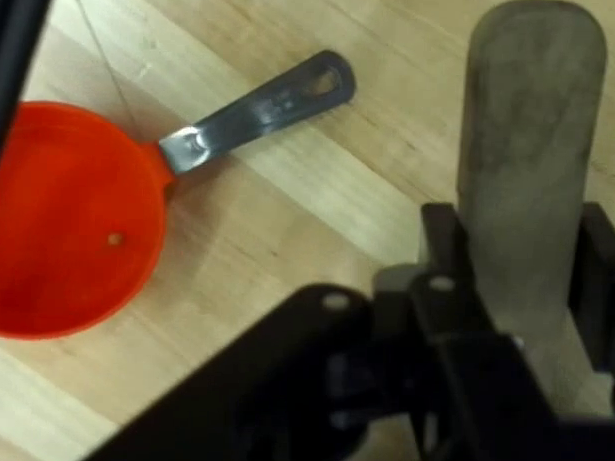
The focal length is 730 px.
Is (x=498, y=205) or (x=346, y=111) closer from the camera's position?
(x=498, y=205)

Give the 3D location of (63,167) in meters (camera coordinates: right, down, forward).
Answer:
(-0.085, -0.023, 0.269)

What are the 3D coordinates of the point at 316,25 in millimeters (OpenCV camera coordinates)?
(3, -76, 268)

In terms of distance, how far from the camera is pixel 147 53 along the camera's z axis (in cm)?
26.9

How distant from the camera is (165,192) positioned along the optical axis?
27.5cm

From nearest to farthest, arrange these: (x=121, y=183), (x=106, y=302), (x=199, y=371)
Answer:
(x=199, y=371) < (x=106, y=302) < (x=121, y=183)

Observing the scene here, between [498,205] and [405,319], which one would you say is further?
[498,205]

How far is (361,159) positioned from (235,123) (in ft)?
0.168

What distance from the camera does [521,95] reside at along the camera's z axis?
0.452ft

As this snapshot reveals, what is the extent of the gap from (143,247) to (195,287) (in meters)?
0.032

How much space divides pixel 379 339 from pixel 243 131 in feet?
0.475

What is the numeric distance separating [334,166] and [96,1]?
103 millimetres

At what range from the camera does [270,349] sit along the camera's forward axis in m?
0.109

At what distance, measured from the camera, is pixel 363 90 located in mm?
271

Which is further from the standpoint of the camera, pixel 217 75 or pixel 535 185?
pixel 217 75

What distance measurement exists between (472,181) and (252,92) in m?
0.124

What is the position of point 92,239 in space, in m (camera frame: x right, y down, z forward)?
(-0.076, 0.003, 0.272)

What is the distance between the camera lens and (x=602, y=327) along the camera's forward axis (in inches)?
5.56

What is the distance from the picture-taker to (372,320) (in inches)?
4.97

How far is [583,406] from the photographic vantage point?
0.944 feet

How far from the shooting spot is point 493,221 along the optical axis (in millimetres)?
149

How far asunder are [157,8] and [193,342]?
12.3 cm

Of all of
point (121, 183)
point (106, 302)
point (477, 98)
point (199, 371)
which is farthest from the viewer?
point (121, 183)
